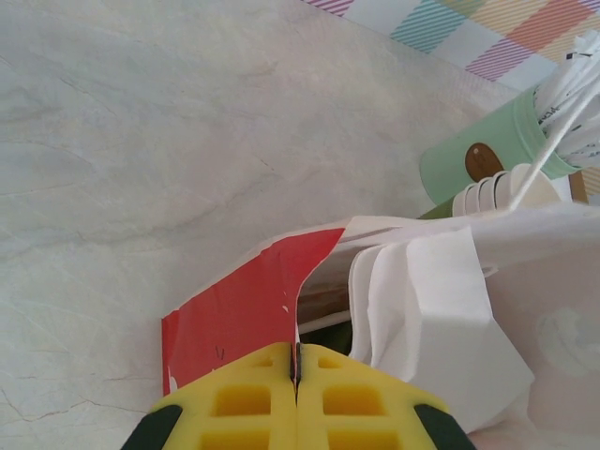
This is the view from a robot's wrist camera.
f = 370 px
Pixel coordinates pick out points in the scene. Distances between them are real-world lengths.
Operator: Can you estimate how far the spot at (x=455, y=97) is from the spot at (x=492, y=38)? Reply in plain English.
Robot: Measured point to point, the spot at (x=492, y=38) and the spot at (x=455, y=97) are 105 millimeters apart.
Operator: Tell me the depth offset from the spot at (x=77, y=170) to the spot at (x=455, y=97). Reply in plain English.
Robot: Behind the spot at (x=77, y=170), at a greater camera distance, sits the spot at (x=455, y=97), by 307 millimeters.
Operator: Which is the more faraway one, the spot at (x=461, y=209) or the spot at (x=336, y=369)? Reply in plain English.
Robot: Of the spot at (x=461, y=209) and the spot at (x=336, y=369), the camera is farther from the spot at (x=461, y=209).
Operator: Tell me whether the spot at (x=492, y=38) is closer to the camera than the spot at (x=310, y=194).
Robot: no
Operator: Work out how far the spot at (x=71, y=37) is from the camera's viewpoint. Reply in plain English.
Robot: From where the picture was taken, the spot at (x=71, y=37) is about 329 millimeters away.
